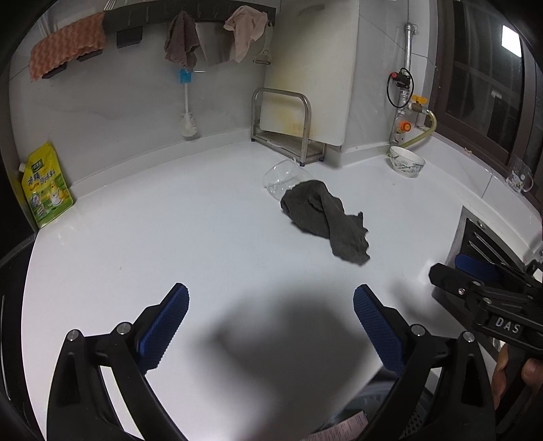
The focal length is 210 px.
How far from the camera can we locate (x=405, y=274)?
9.75 inches

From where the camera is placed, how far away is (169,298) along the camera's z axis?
8.9cm

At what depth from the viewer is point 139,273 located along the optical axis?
22.8 centimetres

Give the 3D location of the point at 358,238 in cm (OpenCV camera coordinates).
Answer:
(11.0, 1.3, 24.8)

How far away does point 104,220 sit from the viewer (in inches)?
11.72

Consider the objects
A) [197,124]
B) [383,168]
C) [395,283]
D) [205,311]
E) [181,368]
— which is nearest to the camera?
[181,368]

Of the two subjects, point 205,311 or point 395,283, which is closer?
point 205,311

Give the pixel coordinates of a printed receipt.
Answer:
(342, 429)

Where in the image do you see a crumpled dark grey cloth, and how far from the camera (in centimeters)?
(325,221), 28.7 centimeters

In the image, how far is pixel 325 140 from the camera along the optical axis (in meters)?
0.398

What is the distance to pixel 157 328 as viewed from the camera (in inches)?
2.80

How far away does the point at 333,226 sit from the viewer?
10.71 inches

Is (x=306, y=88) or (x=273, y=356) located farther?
(x=306, y=88)

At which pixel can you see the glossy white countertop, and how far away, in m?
[169, 237], 0.278 m

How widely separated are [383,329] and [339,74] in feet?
1.423

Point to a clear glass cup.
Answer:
[283, 178]

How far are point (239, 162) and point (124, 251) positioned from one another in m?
0.324

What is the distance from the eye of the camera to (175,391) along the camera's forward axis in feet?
0.432

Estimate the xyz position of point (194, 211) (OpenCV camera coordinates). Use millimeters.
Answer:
(-128, -28, 329)

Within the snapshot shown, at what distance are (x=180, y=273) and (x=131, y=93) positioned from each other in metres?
0.420

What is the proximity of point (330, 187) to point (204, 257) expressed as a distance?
0.281 metres
